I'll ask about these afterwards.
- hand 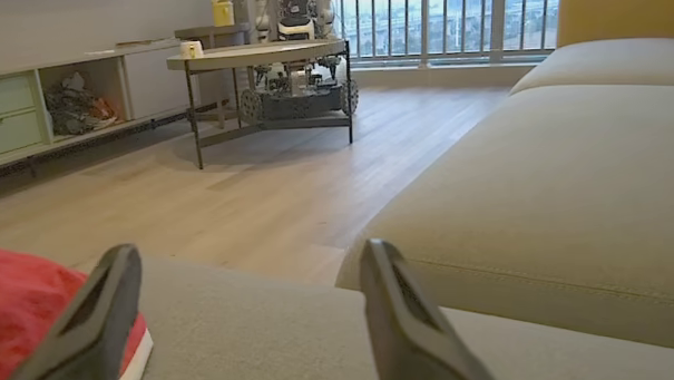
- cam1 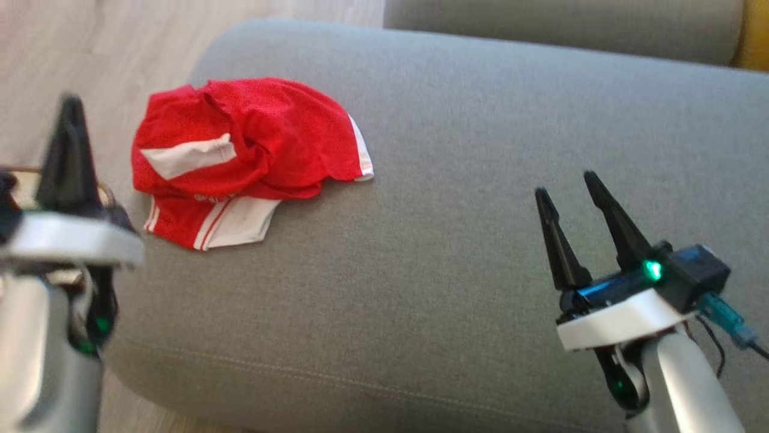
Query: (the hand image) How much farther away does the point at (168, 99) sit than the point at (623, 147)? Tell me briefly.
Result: by 1.62 meters
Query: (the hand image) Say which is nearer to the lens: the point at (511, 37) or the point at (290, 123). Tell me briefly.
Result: Looks like the point at (290, 123).
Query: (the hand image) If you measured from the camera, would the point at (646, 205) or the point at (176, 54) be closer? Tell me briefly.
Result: The point at (646, 205) is nearer the lens.
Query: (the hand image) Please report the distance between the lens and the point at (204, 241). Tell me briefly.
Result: I'd say 1.49 meters.
